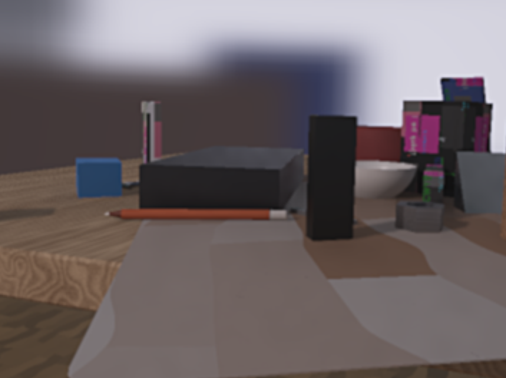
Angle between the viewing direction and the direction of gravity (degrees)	82
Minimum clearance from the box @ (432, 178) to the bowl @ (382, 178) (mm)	10
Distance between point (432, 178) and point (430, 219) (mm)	81
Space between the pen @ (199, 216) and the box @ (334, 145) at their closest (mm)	51
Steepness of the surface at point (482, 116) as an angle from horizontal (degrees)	90
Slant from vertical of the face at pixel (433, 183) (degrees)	1
